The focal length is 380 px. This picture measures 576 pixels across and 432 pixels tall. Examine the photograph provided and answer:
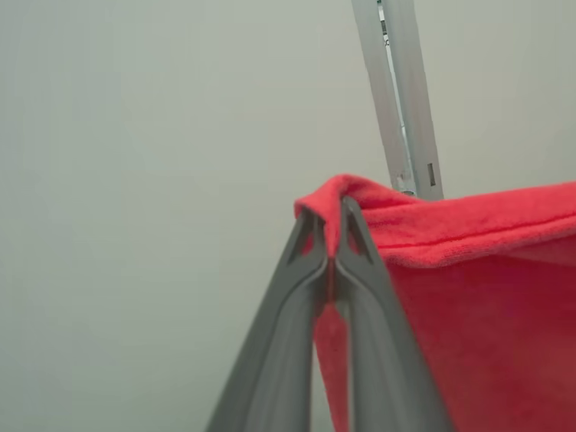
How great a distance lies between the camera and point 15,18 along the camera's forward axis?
1.247 feet

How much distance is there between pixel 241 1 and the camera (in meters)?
0.397

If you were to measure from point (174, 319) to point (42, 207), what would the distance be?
0.211 metres

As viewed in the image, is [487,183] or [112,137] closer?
[112,137]

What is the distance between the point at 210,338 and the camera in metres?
0.533

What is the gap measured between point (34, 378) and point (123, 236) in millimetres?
244

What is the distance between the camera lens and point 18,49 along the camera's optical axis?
0.391 metres

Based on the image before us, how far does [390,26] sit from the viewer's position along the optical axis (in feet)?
1.376

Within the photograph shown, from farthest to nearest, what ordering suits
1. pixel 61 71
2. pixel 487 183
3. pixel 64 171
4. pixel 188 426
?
pixel 188 426 → pixel 487 183 → pixel 64 171 → pixel 61 71

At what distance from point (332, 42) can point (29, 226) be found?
16.49 inches

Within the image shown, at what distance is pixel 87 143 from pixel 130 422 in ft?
1.313

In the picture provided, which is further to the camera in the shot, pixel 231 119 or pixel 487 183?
pixel 487 183

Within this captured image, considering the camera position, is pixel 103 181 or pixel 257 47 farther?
pixel 103 181

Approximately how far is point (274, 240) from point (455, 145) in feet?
0.894

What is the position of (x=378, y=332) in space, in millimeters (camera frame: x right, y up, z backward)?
(16, -21, -67)

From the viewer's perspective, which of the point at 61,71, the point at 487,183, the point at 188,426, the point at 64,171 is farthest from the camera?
the point at 188,426

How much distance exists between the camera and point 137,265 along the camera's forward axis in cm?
48.9

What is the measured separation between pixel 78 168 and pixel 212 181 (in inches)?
5.95

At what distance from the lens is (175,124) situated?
43.6 cm

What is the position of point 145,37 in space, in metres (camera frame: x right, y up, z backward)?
(-0.155, 0.194, -0.402)

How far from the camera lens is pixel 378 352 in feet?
0.211

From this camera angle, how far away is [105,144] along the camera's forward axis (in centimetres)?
43.6

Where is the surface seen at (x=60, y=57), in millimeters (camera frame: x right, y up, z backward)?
(-243, 169, -400)
